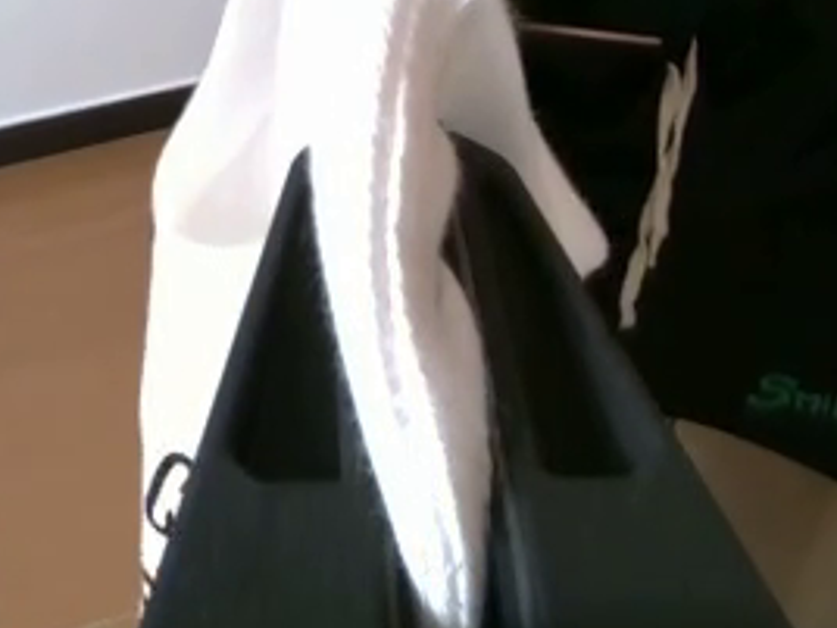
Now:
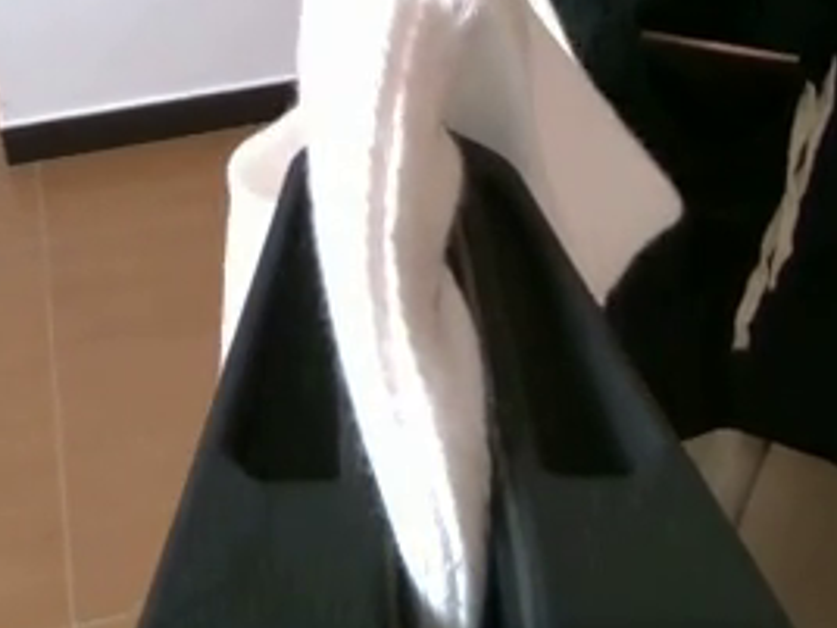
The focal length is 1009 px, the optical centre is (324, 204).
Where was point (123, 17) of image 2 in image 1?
[9, 31]
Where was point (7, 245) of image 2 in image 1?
out of view
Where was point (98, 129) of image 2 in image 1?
out of view
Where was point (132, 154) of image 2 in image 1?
[29, 170]
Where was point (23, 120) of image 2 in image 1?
out of view
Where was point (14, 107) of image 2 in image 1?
out of view
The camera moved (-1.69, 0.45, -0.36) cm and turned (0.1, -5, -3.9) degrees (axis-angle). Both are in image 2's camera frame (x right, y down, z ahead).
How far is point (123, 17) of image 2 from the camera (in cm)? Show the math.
Same point in image 1: (9, 31)
Lens distortion: small
Corrected for the turn = (9, 31) rotated by (-0.1, 5, 3.9) degrees = (115, 19)
Shift in x = 115 − 123 = -8 px, too small to triangulate
Depth ≈ 200.7 cm
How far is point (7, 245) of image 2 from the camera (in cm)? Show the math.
Same point in image 1: out of view, so can't triangulate
Depth ≈ 184.9 cm
